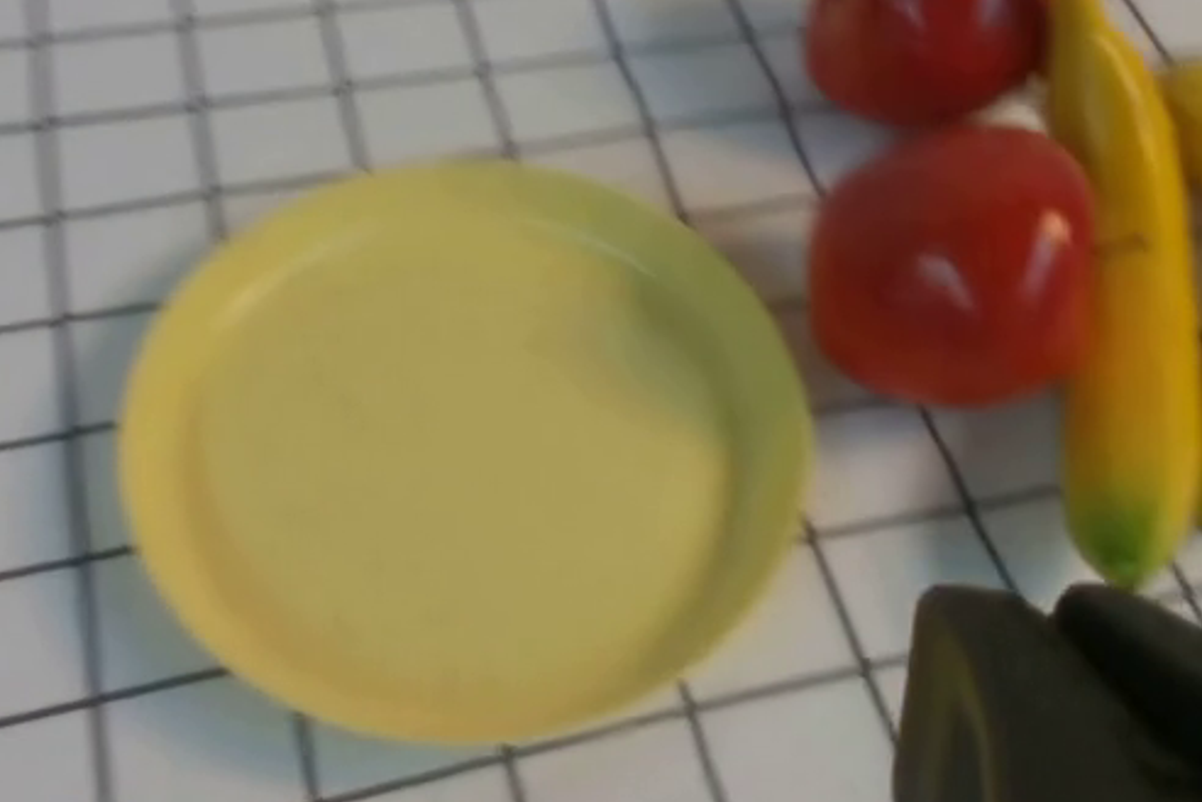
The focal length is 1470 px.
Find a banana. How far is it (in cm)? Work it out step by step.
Pixel: (1132, 399)
Edge pixels: (1114, 28), (1139, 583)
Apparent span = sqrt((1139 - 1114)**2 + (583 - 28)**2) = 556 px
Physical span ~ 16.0 cm
Distance = focal length * physical span / apparent span = 1470 * 16.0 / 556 = 42.3 cm
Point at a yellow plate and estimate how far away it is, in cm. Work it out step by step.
Pixel: (465, 426)
Edge pixels: (130, 520), (799, 386)
Apparent span = sqrt((799 - 130)**2 + (520 - 386)**2) = 682 px
Physical span ~ 19.0 cm
Distance = focal length * physical span / apparent span = 1470 * 19.0 / 682 = 41.0 cm
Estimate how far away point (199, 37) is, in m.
0.518
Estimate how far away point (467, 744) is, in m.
0.355
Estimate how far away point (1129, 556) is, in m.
0.380
